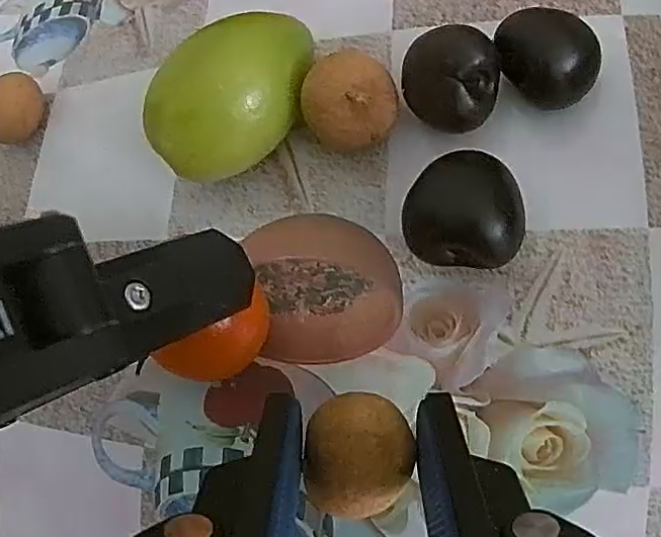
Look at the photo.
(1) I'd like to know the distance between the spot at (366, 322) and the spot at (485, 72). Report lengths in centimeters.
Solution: 6.8 centimeters
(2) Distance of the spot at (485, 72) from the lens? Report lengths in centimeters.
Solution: 13.9 centimeters
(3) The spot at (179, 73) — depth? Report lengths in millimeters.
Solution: 151 millimeters
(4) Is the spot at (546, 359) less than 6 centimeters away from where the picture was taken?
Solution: no
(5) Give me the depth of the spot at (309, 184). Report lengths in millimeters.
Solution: 169 millimeters
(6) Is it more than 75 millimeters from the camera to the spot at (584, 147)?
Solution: yes
